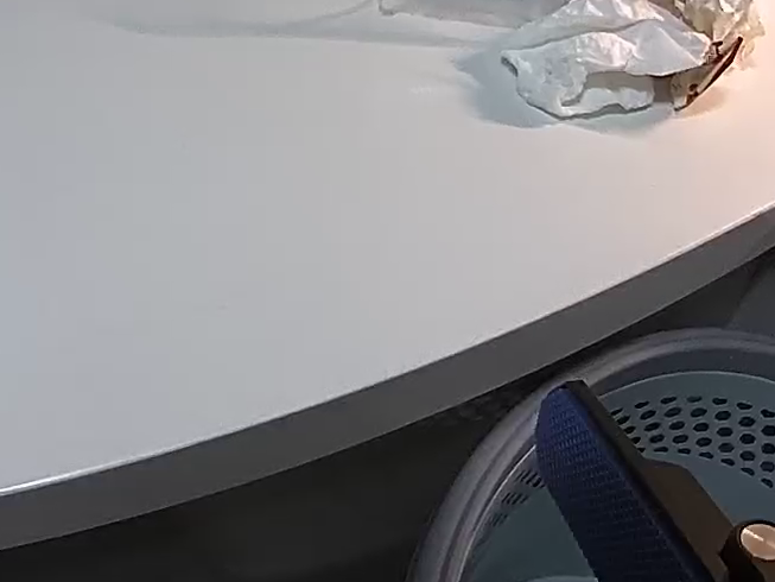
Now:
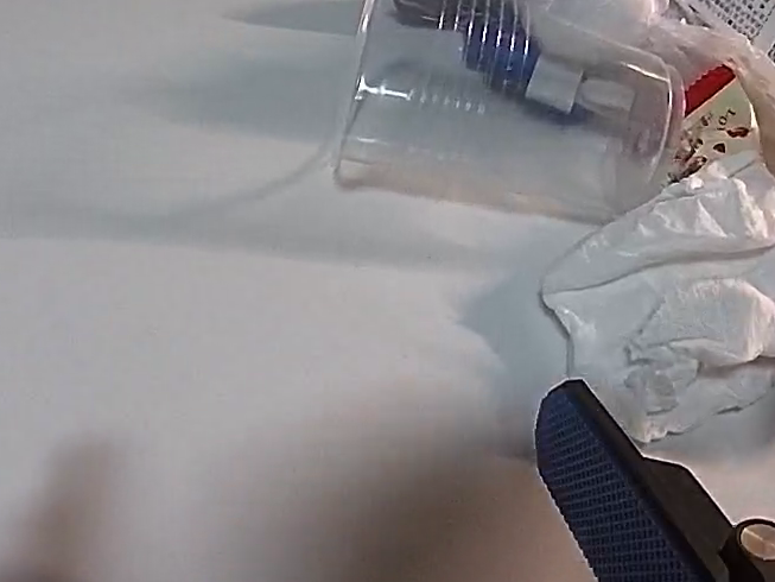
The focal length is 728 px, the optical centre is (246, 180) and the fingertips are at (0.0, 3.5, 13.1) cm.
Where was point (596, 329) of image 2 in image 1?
[531, 65]
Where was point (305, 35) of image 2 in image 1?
out of view
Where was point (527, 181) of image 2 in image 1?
[499, 13]
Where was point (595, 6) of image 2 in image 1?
out of view
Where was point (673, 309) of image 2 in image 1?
[570, 45]
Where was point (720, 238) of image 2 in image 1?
[600, 16]
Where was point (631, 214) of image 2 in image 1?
[551, 13]
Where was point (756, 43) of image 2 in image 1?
out of view
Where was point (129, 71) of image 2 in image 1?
out of view
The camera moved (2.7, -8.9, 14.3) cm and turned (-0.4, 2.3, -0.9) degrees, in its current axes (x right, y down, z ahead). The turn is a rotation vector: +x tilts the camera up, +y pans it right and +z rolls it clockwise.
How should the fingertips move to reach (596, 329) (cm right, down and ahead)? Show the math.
Same point in image 1: (531, 65)
Lens distortion: too large to triangulate
Depth by eye ≈ 16.6 cm
Right of the camera ≈ 8.8 cm
Down from the camera ≈ 3.8 cm
From the fingertips = (right, down, depth) - fingertips = (8.8, 3.8, 16.6) - (0.0, 3.5, 13.1) = (8.8, 0.3, 3.5) cm
Would closing now pinch that exact spot? no
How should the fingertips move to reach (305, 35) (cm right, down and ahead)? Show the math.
Same point in image 1: out of view, so can't triangulate
Depth by eye ≈ 28.7 cm
Right of the camera = (x - centre x) · depth / focal length = (305 - 246) · 28.7 / 728 = 2.3 cm
Down from the camera = (y - centre y) · depth / focal length = (35 - 180) · 28.7 / 728 = -5.7 cm
From the fingertips = (right, down, depth) - fingertips = (2.3, -5.7, 28.7) - (0.0, 3.5, 13.1) = (2.3, -9.2, 15.6) cm
Would closing now pinch that exact spot? no
